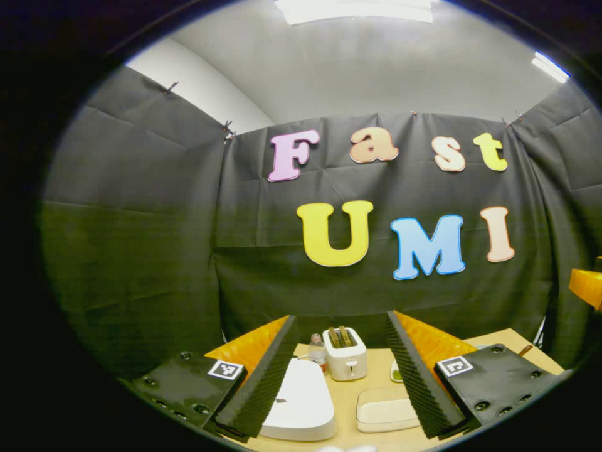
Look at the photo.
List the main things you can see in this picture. Gripper fingers, toaster, clear container, white object, table, dark curtains, colourful letters
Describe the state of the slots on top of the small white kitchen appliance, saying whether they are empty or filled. The slots appear to be filled, with brownish slices sticking out of the top.
30 cm — is the surface at (x=365, y=376) closer than that to the camera? Yes or no? no
Depth to the point @ (x=316, y=348), please. I need it in centimeters. 59.0
How far back from the lens is the white toaster @ (x=345, y=354)? I need it in centimeters. 52.6
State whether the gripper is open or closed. The gripper is open, with a wide gap between its two fingers.
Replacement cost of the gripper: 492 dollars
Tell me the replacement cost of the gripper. 492 dollars
